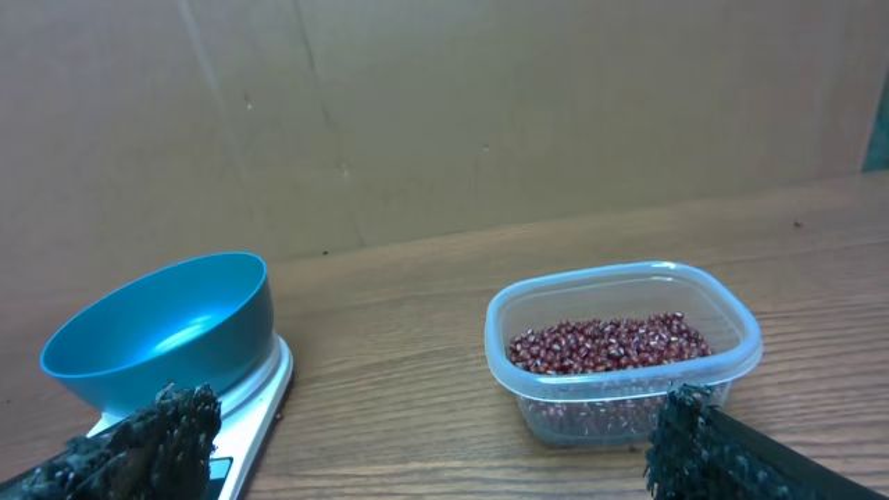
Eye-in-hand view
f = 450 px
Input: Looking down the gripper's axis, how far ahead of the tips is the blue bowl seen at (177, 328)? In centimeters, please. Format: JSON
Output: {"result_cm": 28.4}
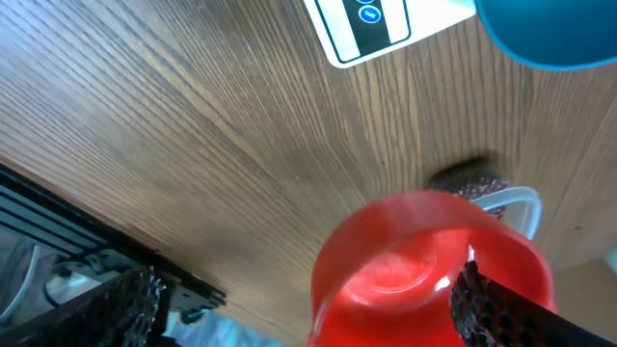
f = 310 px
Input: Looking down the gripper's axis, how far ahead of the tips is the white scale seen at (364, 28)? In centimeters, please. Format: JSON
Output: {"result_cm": 17.5}
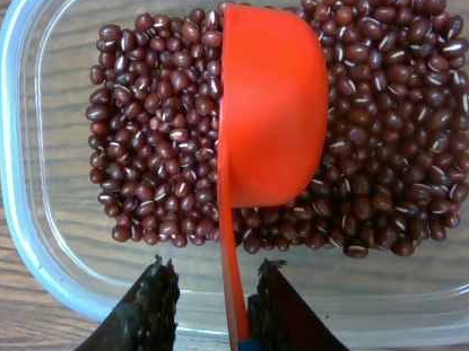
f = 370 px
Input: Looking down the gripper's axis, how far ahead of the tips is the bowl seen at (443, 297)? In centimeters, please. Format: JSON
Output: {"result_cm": 4.5}
